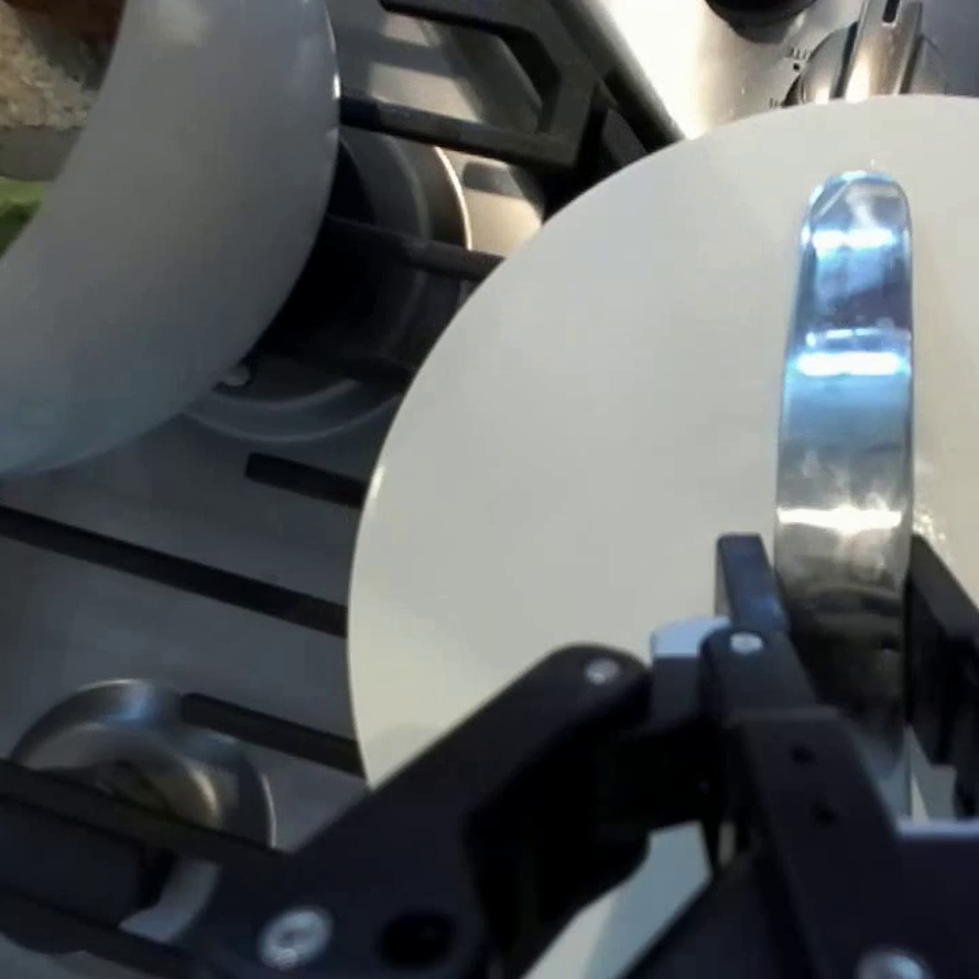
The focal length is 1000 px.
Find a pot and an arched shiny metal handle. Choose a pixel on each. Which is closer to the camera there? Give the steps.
Pot: pixel (132, 294), depth ≈ 20.2 cm
Arched shiny metal handle: pixel (845, 457), depth ≈ 15.9 cm
Compare the depths: 15.9 < 20.2
Answer: arched shiny metal handle
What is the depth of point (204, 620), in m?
0.351
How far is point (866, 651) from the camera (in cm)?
15.3
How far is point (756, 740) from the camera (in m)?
0.099
